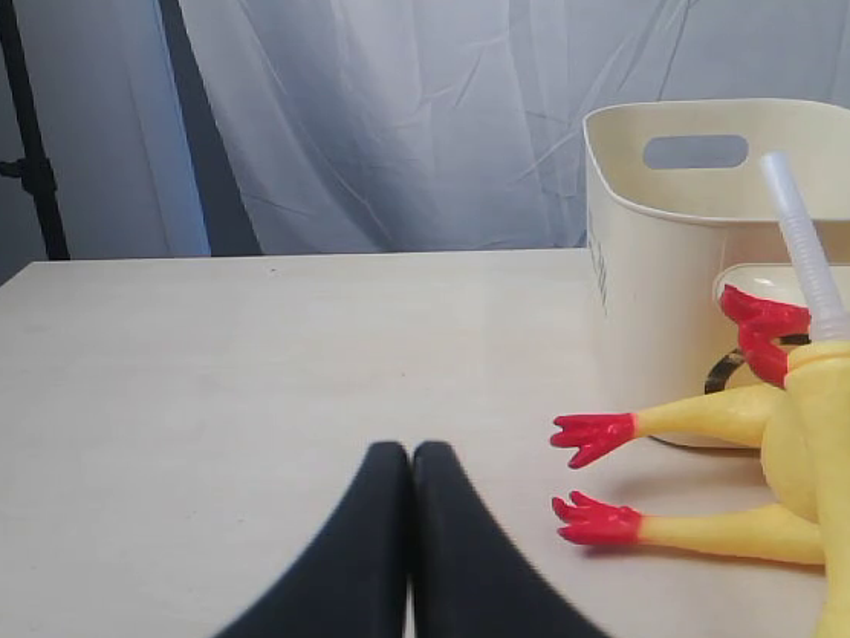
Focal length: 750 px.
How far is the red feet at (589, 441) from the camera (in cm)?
37.0
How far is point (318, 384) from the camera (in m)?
0.505
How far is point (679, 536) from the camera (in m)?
0.357
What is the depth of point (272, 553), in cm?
37.5
